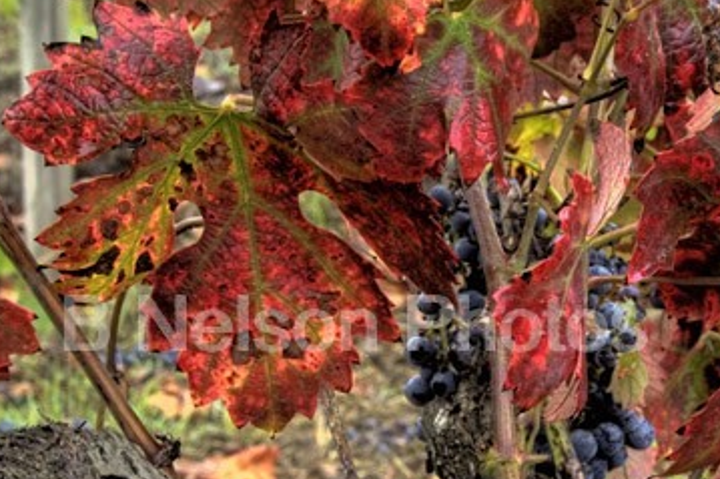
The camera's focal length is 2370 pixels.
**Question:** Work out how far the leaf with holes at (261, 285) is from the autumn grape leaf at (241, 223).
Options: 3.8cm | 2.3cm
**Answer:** 2.3cm

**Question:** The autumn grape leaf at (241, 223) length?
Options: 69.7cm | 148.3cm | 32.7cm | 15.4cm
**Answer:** 15.4cm

